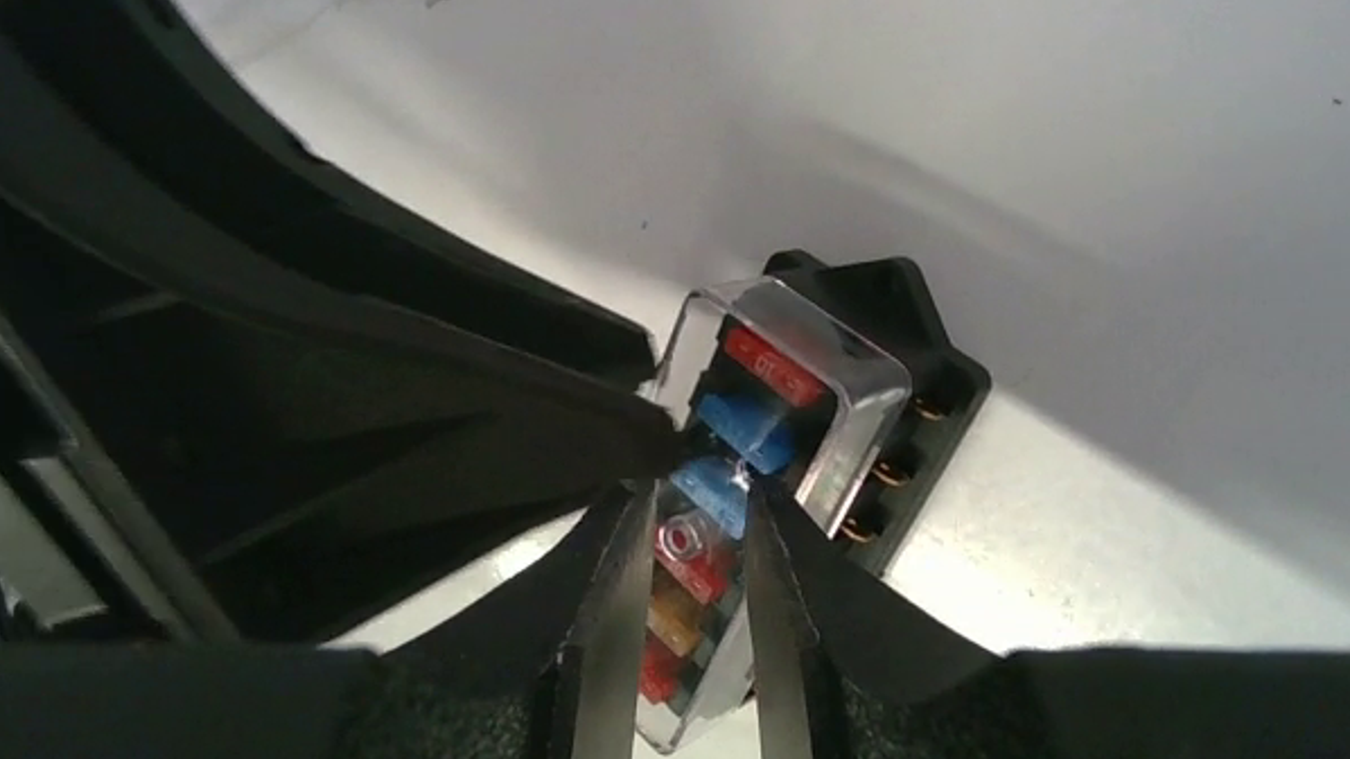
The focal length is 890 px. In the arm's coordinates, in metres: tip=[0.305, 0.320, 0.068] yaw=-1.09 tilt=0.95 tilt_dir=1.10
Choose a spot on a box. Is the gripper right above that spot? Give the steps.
Box: pixel (811, 412)
Spot straight below the gripper: (752, 479)
Error right in the image ≈ 0.012 m
Error up in the image ≈ 0.014 m
Image right, in the arm's axes = (cos(yaw), sin(yaw)) = (cos(-1.09), sin(-1.09)) = (0.462, -0.887)
Image up, in the arm's axes = (-sin(yaw), cos(yaw)) = (0.887, 0.462)
Move = error right × image right + error up × image up = 0.012 × (0.462, -0.887) + 0.014 × (0.887, 0.462) = (0.018, -0.004) m
New position = tip + move = (0.305, 0.320) + (0.018, -0.004) = (0.323, 0.316) m
Distance to move = √(0.018² + (-0.004)²) = 0.018 m
Lined up (within 0.02 m)? 0.018 < 0.02, so yes
